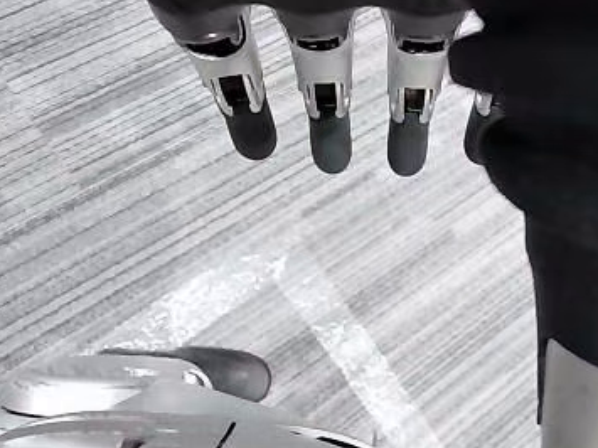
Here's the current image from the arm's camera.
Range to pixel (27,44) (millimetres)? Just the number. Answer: 621
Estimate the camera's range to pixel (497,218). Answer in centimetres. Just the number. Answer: 66.2
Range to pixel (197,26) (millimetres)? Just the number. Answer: 150
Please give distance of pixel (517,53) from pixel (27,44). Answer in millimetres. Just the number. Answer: 650
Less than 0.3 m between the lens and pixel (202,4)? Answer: Yes.
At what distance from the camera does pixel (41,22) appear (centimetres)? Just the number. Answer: 62.8
